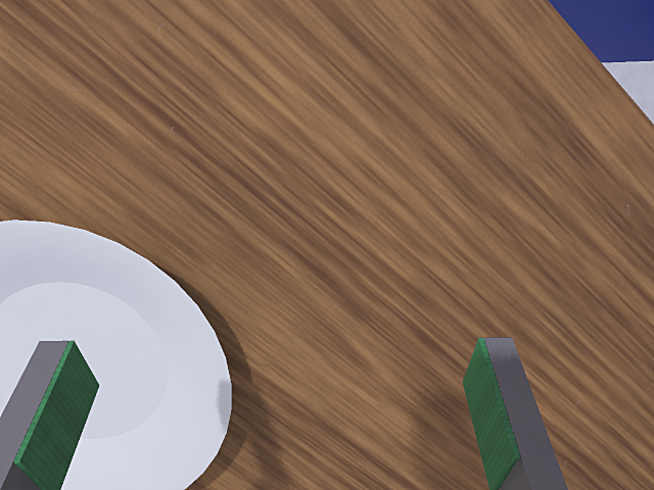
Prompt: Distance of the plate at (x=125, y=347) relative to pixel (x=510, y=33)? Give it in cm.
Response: 21 cm.

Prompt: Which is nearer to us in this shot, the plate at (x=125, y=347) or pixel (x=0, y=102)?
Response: Pixel (x=0, y=102).

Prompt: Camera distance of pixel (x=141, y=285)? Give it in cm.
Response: 21 cm.

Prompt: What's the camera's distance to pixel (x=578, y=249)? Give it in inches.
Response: 8 in.

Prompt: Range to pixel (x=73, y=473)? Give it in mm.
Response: 243 mm.

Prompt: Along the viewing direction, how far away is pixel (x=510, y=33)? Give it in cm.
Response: 18 cm.

